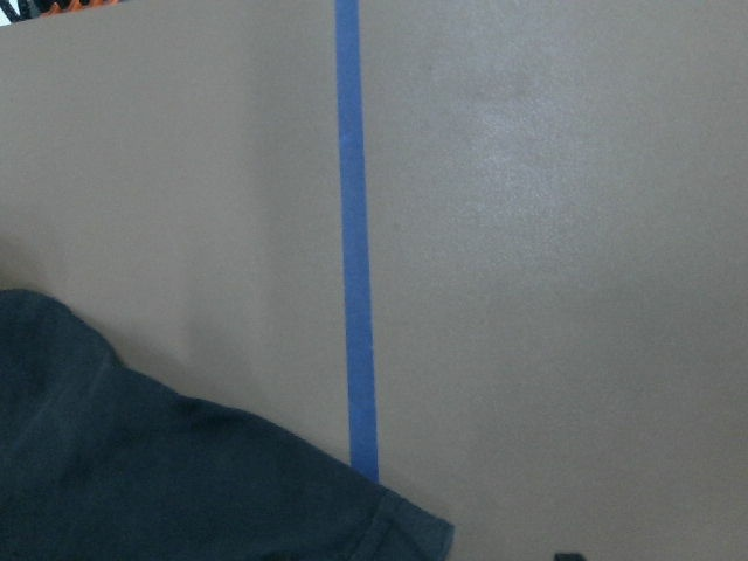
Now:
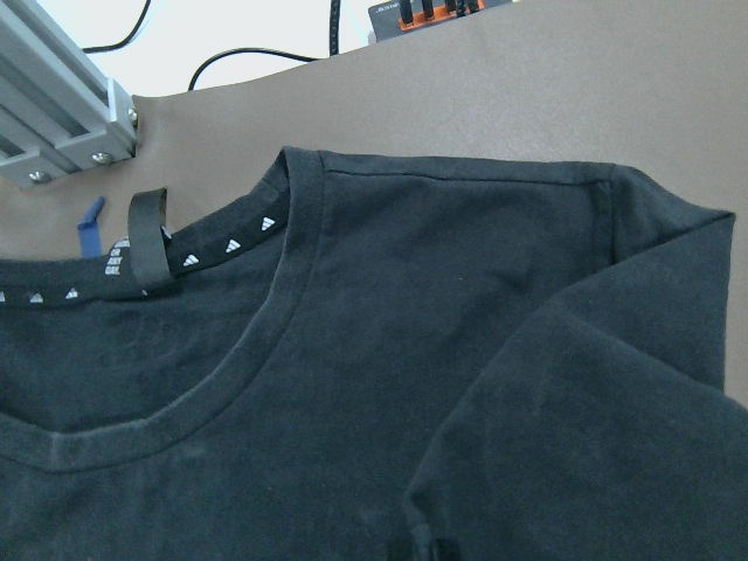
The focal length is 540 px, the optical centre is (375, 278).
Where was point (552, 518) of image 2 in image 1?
out of view
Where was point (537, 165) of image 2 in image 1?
out of view
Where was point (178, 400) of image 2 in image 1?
out of view
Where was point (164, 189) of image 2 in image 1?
out of view
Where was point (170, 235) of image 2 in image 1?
out of view
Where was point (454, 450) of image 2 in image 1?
out of view
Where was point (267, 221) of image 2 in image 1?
out of view
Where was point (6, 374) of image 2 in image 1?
out of view
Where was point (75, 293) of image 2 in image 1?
out of view
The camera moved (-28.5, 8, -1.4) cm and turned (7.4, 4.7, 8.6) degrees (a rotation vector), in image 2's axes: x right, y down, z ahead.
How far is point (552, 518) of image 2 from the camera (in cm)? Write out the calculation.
In image 1: out of view, so can't triangulate
Estimated depth: about 18.8 cm
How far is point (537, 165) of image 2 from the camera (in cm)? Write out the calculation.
In image 1: out of view, so can't triangulate
Estimated depth: about 24.0 cm
